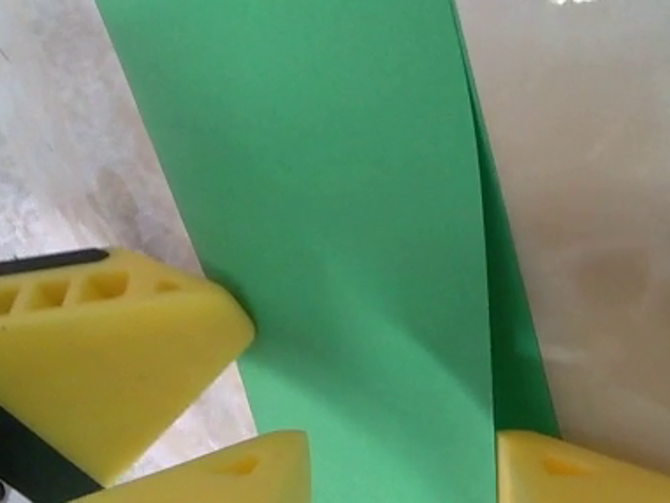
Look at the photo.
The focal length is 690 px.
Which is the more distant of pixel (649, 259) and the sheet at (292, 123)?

sheet at (292, 123)

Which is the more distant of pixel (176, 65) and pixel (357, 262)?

pixel (176, 65)

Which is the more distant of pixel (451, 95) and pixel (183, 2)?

pixel (183, 2)

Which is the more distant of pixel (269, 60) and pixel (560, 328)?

pixel (269, 60)

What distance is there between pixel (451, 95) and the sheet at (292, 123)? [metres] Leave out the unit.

0.034

